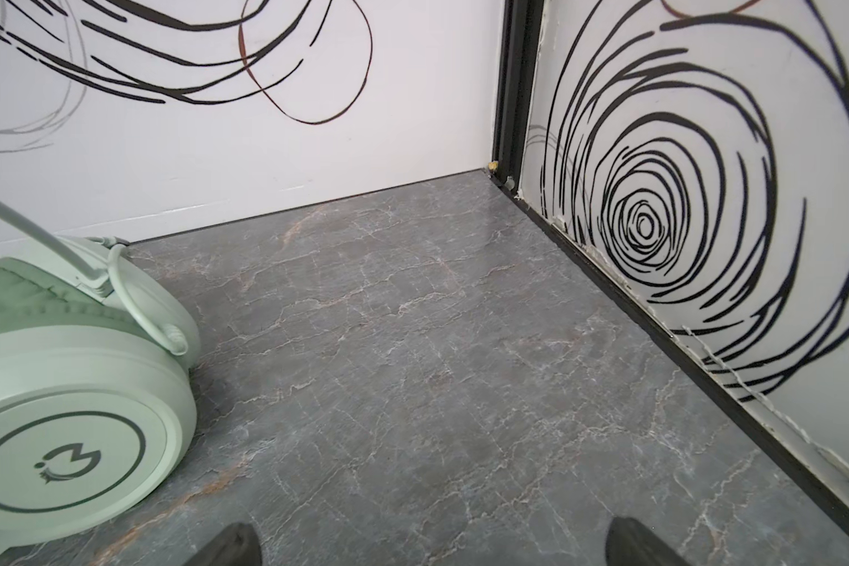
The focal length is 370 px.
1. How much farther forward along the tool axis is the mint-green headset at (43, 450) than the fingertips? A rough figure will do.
2 in
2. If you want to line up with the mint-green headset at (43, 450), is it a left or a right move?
Left
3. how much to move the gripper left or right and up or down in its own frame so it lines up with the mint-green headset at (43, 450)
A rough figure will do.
Left 6 in / down 1 in
